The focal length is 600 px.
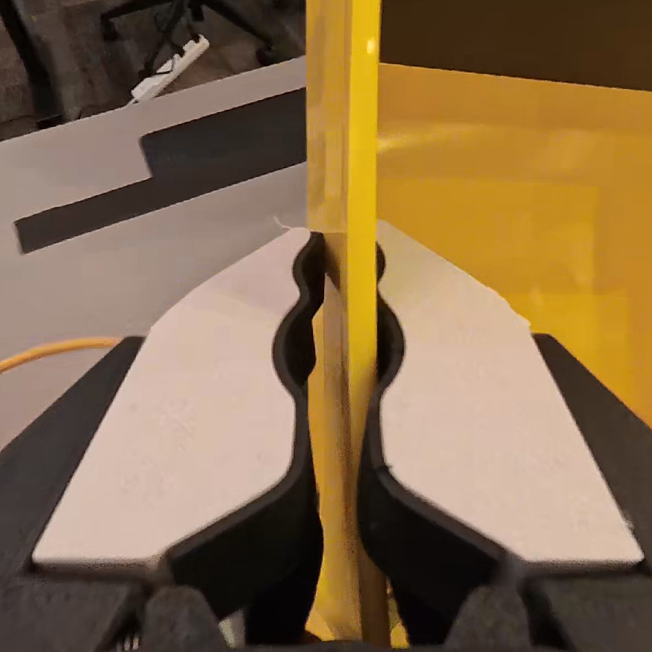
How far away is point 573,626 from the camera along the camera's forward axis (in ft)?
0.194

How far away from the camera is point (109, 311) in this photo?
19.08 inches

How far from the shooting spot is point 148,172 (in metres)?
0.582

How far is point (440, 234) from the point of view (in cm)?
18.8

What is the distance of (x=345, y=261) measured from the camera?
10.4 centimetres

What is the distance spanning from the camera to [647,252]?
20.9cm

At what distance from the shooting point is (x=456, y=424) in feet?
0.260

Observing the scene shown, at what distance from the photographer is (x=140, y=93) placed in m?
1.698

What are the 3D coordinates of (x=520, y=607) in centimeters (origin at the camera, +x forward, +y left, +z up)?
(6.0, -1.9, -2.7)

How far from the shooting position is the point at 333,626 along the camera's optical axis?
131 mm
